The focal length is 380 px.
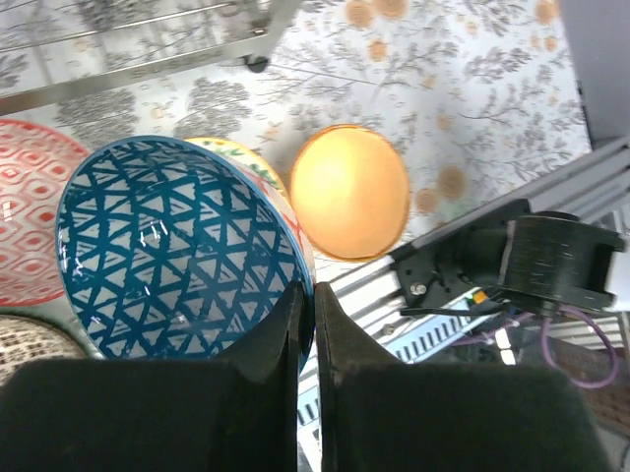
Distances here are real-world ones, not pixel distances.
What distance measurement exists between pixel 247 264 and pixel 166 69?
19.1 centimetres

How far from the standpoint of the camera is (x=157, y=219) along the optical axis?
0.18m

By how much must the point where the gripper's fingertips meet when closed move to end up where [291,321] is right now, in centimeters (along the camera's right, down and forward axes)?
(-0.3, 0.3, -4.7)

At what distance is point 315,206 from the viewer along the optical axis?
1.077 feet

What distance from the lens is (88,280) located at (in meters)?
0.17

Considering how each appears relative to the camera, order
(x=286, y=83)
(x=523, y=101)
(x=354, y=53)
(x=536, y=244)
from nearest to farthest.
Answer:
(x=536, y=244), (x=286, y=83), (x=354, y=53), (x=523, y=101)

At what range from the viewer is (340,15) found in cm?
37.3

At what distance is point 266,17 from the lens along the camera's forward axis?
0.880ft

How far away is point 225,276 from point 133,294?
0.04 m

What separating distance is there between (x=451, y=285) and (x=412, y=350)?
0.272 ft

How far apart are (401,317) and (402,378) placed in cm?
39.4

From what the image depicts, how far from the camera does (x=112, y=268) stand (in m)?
0.17

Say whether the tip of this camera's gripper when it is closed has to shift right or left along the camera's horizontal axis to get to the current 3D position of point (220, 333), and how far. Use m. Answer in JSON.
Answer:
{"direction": "left", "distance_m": 0.042}

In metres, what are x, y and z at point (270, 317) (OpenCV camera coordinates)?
(-0.013, 0.021, 0.105)

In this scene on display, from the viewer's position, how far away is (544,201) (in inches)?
18.90

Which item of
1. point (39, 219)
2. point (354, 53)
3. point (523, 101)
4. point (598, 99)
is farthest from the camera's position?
point (598, 99)

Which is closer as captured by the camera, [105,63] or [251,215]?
[251,215]

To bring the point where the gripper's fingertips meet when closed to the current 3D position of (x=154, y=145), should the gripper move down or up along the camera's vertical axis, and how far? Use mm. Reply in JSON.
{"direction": "up", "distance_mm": 53}

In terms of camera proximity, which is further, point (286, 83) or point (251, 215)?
point (286, 83)

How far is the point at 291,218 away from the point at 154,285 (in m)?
0.09

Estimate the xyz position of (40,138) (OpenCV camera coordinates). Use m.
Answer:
(-0.209, -0.078, 0.286)

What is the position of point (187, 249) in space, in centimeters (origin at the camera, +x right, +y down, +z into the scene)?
(-6.2, 0.4, 18.3)

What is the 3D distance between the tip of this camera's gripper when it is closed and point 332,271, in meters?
0.23

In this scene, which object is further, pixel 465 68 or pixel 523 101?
pixel 523 101

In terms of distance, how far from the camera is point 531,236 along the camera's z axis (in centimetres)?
31.7

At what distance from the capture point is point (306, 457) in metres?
0.38

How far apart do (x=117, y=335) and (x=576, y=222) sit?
32.9 cm
